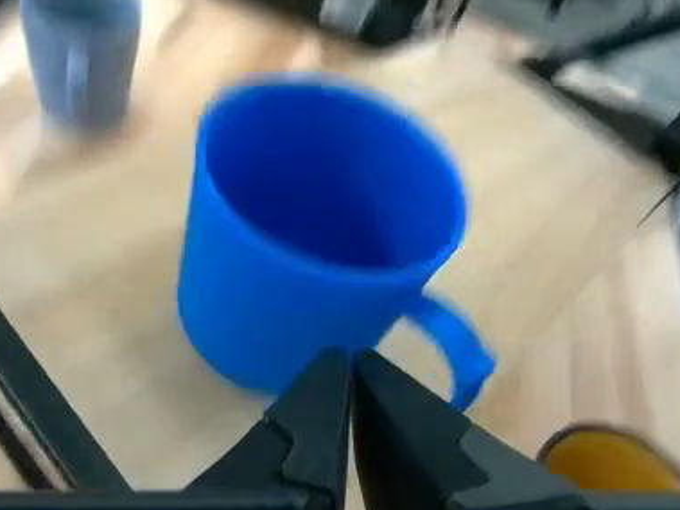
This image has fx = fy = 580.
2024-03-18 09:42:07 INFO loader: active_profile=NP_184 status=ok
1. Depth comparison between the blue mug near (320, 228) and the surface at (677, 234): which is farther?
surface at (677, 234)
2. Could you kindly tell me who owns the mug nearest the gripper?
I can't tell from the photo.
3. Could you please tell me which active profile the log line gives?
The active profile in the log line is NP_184.
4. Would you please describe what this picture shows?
A bright blue mug stands on a light wooden surface just beyond a dark gripper, with a greyish-blue mug and part of a yellow-orange round object also in view.
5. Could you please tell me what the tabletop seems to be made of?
The tabletop seems to be made of light-coloured wood.
